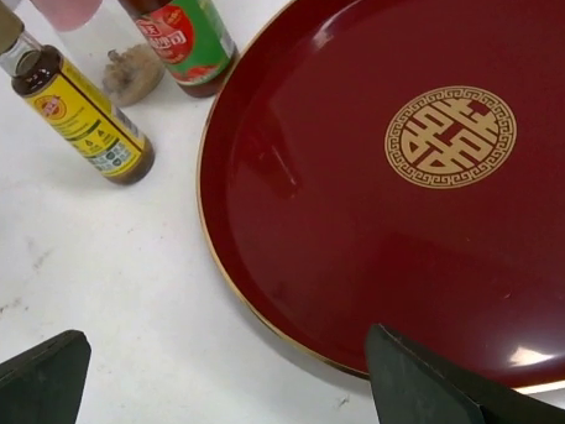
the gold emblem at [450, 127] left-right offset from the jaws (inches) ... right by 5
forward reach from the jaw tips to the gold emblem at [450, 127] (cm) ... 16
